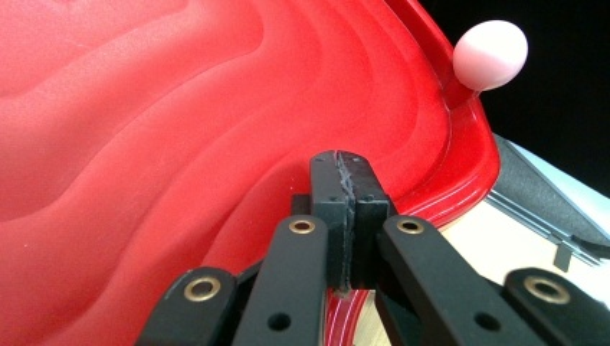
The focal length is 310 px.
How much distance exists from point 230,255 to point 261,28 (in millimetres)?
82

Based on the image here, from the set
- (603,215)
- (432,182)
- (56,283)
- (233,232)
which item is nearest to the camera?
(56,283)

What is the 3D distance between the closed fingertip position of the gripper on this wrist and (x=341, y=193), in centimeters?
3.0

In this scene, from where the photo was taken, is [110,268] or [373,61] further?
[373,61]

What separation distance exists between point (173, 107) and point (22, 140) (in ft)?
0.118

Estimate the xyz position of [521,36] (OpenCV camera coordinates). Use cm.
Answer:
(10.0, -6.2, 14.2)

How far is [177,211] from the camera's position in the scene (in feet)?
0.285

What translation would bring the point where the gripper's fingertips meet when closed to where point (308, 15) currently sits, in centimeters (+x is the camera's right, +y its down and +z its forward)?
(-0.9, -7.3, 1.9)

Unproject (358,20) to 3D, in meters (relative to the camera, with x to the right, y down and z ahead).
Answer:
(0.027, -0.073, 0.150)

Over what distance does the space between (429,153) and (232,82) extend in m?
0.101

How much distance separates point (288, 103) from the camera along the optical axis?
11.6 centimetres

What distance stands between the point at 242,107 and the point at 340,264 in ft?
0.195

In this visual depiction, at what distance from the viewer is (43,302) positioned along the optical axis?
2.74 inches

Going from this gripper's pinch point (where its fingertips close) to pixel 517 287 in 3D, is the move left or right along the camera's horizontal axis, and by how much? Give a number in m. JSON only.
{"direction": "right", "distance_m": 0.029}

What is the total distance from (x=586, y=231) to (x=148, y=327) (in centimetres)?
165.6

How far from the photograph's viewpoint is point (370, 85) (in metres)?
0.142

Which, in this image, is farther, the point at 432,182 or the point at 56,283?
the point at 432,182

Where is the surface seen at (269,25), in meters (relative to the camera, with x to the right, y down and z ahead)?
(-0.013, -0.056, 0.118)

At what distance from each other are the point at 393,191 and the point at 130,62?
10.7 cm

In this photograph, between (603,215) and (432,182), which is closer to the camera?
(432,182)

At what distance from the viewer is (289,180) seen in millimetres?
106

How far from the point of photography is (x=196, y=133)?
0.311 ft

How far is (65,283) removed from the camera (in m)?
0.072

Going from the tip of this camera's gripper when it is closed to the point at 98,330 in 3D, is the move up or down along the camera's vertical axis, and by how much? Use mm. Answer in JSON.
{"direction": "down", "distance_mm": 31}

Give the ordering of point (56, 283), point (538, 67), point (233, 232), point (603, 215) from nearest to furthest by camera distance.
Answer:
point (56, 283) < point (233, 232) < point (538, 67) < point (603, 215)

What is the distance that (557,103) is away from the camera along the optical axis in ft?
3.542

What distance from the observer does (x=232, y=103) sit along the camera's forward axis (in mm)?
103
